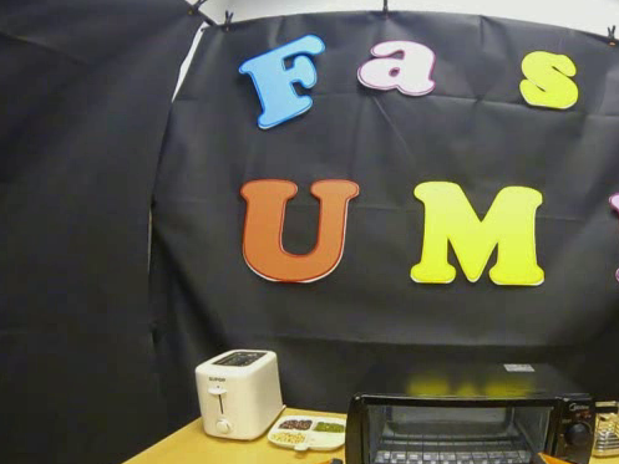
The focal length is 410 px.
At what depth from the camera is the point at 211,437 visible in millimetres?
617

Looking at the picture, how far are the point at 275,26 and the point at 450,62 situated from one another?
22.65 inches

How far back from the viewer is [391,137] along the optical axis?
0.993 metres

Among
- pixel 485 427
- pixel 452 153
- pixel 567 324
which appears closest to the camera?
pixel 485 427

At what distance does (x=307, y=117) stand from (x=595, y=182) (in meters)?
0.792

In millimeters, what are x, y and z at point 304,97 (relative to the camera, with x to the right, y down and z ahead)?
(-38, -428, 1076)

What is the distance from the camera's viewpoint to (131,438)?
781 mm

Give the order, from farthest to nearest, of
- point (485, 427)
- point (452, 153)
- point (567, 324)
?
1. point (452, 153)
2. point (567, 324)
3. point (485, 427)

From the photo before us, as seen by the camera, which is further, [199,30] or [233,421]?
[199,30]

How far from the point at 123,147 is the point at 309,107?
0.506m

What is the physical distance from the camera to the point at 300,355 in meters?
0.902

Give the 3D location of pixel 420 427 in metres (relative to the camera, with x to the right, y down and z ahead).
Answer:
(0.166, 0.366, 0.564)

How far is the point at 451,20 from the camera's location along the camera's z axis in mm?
1035

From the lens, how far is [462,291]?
0.838 metres

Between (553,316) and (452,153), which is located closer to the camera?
(553,316)

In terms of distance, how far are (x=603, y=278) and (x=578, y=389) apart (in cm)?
53.0

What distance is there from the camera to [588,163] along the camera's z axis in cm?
84.3

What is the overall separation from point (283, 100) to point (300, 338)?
2.385 ft

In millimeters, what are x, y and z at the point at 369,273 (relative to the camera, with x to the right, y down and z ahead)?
(137, 107, 904)

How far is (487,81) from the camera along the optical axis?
0.968m

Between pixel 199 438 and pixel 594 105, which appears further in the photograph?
pixel 594 105

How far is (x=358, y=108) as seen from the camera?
1.035m

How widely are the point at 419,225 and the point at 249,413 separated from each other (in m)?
0.594
